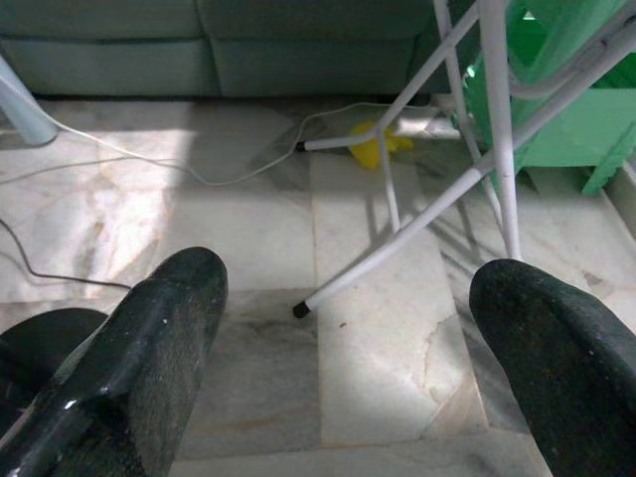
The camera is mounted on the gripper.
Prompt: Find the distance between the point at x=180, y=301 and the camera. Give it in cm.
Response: 7.2 cm

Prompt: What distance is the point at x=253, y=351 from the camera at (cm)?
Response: 79.2 cm

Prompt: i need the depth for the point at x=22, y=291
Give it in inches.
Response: 33.0 in

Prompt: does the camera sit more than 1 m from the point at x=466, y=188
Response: No

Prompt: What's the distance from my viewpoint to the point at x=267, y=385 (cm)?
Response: 75.7 cm

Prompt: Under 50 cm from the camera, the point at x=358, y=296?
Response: No

